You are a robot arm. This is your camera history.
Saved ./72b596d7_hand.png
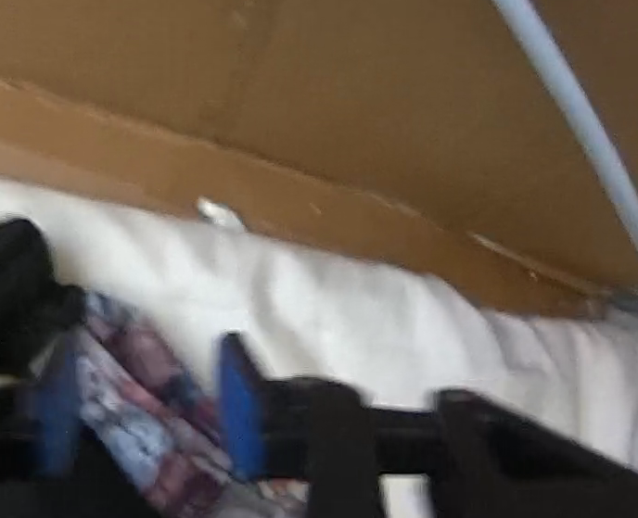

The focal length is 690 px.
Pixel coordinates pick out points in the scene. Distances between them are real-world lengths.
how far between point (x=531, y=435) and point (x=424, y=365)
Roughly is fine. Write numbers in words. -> eighteen centimetres
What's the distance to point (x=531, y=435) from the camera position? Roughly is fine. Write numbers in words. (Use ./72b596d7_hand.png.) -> nine centimetres
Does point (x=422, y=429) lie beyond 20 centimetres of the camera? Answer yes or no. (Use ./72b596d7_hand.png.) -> no
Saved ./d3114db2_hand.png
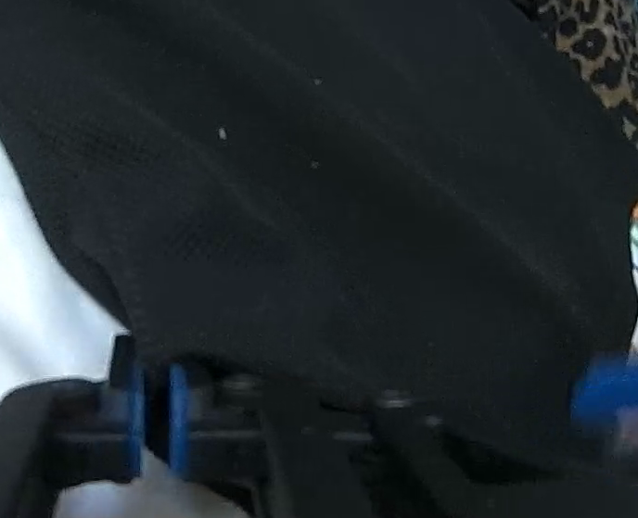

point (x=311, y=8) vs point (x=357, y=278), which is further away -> point (x=311, y=8)
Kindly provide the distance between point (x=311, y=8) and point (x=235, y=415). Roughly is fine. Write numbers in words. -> twenty-five centimetres
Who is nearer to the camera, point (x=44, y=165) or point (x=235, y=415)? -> point (x=235, y=415)
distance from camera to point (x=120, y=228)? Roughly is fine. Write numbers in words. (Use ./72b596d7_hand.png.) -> twenty-five centimetres
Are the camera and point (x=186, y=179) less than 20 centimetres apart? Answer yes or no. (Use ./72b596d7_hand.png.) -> no
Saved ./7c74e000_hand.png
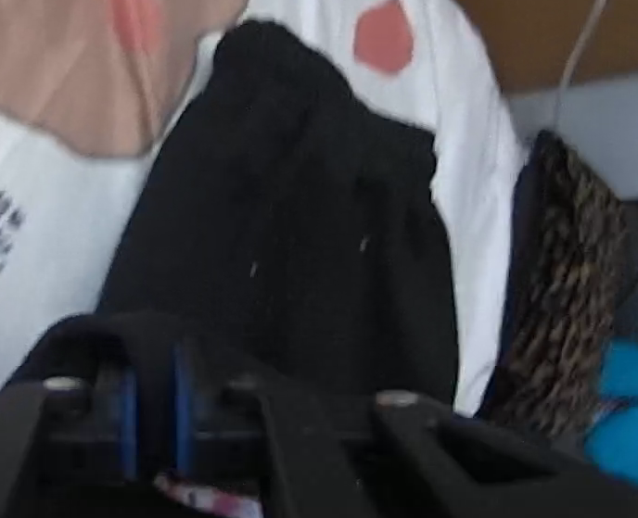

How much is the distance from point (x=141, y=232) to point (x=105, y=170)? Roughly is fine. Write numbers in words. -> three centimetres
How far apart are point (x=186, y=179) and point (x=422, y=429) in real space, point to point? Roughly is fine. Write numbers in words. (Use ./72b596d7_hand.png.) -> twenty centimetres
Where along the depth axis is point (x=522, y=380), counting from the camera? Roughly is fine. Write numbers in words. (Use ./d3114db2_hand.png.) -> twenty-seven centimetres
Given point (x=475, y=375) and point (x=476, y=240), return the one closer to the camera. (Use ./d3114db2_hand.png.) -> point (x=475, y=375)
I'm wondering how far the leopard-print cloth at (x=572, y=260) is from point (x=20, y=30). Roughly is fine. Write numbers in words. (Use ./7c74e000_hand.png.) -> forty-five centimetres
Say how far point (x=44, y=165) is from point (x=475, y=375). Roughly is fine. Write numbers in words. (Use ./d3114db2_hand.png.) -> seventeen centimetres
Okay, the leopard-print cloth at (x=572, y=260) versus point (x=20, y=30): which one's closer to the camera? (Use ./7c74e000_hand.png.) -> point (x=20, y=30)
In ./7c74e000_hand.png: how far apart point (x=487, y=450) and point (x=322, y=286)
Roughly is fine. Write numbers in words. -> twenty-two centimetres
